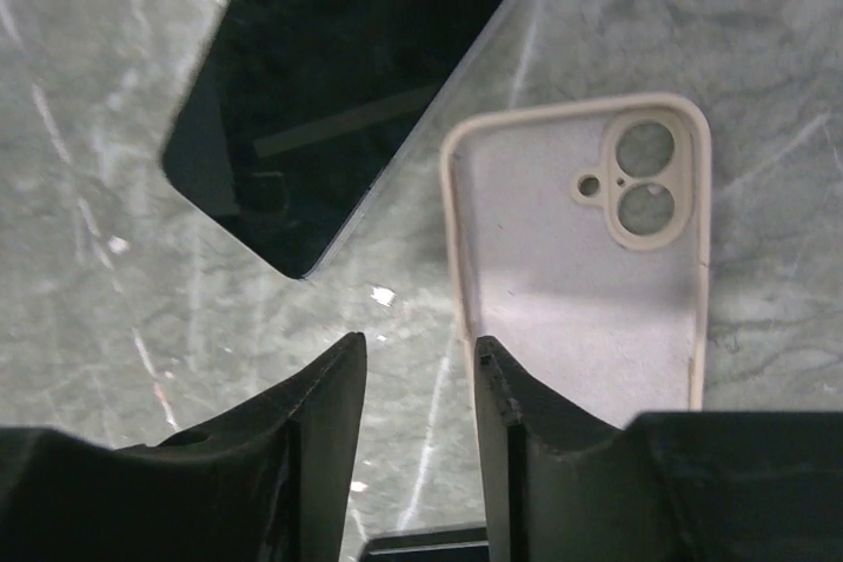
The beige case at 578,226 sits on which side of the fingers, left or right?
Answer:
right
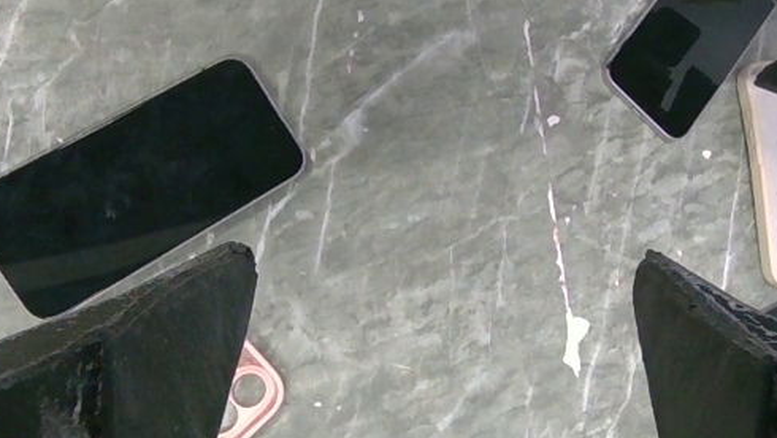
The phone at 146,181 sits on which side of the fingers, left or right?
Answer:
left
